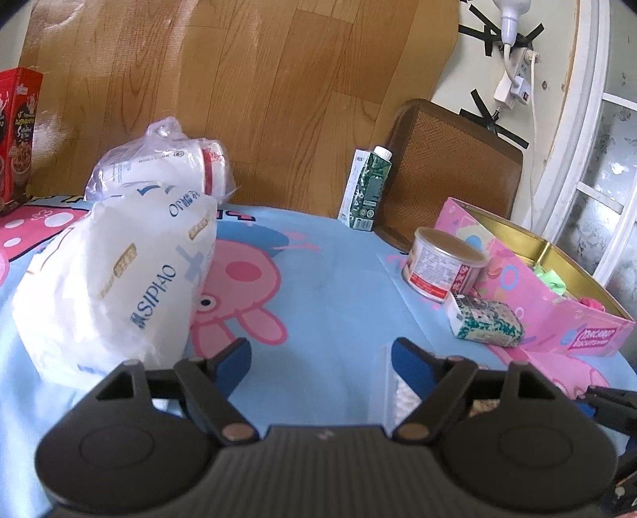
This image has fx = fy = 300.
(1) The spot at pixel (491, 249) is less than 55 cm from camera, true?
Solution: Yes
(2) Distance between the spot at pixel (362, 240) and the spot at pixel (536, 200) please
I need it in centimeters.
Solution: 55.8 cm
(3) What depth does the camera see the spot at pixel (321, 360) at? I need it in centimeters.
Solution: 18.3 cm
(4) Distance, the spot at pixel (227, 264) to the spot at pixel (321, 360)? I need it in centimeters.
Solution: 12.3 cm
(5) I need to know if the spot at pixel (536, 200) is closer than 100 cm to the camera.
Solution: Yes
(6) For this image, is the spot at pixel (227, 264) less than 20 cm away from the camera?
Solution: No
